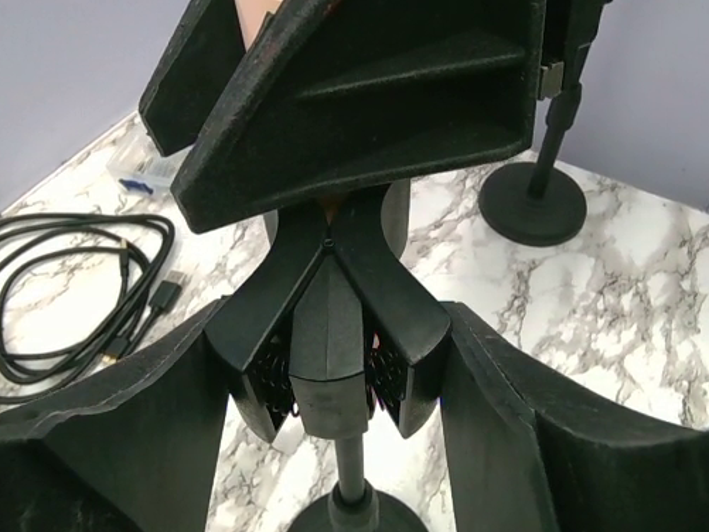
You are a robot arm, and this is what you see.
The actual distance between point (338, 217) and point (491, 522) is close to 7.6 cm.
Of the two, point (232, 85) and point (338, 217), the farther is point (338, 217).
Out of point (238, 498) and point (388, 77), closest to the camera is point (388, 77).
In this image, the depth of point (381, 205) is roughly 13.9 cm.
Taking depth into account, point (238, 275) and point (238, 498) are 20.3 cm apart.
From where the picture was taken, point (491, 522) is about 8.9 cm away.
